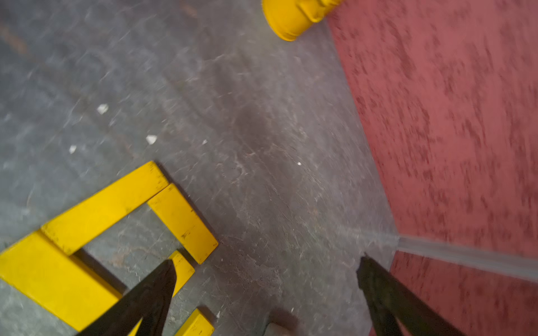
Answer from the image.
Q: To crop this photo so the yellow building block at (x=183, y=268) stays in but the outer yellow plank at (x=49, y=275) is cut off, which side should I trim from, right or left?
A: left
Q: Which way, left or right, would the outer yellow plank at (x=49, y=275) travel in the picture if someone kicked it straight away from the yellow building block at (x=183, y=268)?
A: left
